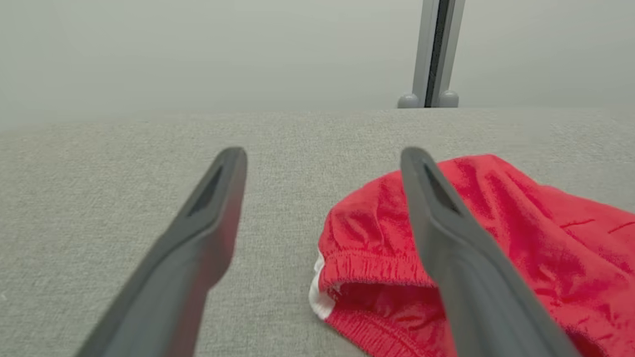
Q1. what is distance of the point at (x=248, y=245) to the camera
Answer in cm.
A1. Close to 26.9 centimeters.

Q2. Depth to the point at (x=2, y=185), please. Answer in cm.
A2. Somewhere near 34.1 centimeters.

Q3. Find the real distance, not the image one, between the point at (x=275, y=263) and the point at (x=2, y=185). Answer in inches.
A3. roughly 10.0 inches

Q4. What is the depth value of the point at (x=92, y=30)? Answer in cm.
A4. Estimated at 68.8 centimeters.

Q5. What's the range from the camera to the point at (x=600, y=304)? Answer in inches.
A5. Its depth is about 7.1 inches.

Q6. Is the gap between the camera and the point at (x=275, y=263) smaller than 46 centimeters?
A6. yes

